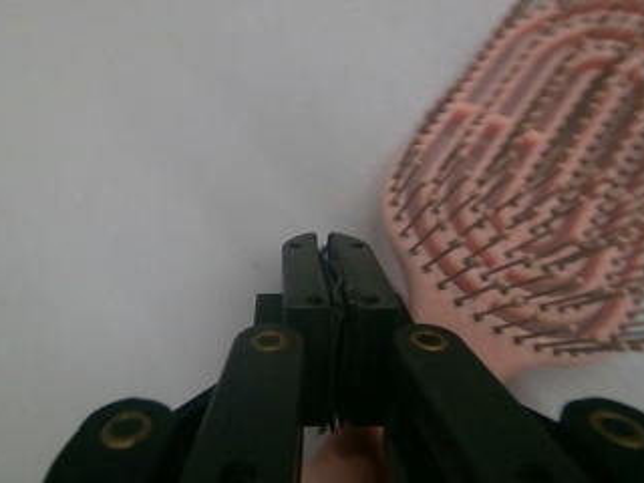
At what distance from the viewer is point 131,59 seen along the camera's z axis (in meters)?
0.136

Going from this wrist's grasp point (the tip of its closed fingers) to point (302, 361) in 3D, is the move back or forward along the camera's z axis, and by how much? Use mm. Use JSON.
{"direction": "back", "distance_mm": 48}

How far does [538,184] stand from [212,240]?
0.089 metres

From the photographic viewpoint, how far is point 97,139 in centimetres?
12.5

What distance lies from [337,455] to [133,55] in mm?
131

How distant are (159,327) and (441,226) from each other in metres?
0.075

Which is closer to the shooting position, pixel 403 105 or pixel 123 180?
pixel 123 180

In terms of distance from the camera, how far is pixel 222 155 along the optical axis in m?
0.128

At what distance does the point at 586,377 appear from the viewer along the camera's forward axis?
101 mm

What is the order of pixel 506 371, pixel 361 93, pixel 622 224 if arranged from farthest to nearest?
pixel 361 93 → pixel 622 224 → pixel 506 371

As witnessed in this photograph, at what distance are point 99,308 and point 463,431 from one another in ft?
0.305

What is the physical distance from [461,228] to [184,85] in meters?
0.094

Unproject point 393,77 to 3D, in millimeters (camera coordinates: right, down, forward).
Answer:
(23, -54, 146)

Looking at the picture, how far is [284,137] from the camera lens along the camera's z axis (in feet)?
0.437

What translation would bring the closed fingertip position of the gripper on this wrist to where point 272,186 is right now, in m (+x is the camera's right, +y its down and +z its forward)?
(-0.014, -0.023, 0.014)

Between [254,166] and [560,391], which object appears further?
[254,166]

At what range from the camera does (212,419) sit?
52 millimetres

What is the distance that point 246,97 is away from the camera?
13.6cm

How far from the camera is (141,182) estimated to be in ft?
0.401

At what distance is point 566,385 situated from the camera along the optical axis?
100 millimetres

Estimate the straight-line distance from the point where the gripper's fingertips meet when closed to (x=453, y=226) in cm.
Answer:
3.4

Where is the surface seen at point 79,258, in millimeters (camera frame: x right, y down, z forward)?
(-65, 5, 112)

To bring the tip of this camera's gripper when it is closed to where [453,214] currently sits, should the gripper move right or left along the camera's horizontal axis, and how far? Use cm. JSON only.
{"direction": "right", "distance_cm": 3.3}

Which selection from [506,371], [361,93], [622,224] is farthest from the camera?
[361,93]

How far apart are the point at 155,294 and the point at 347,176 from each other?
0.209 feet

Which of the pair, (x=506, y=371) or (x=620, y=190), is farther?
(x=620, y=190)

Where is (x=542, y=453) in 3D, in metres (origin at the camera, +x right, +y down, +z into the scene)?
(0.024, 0.023, 0.050)
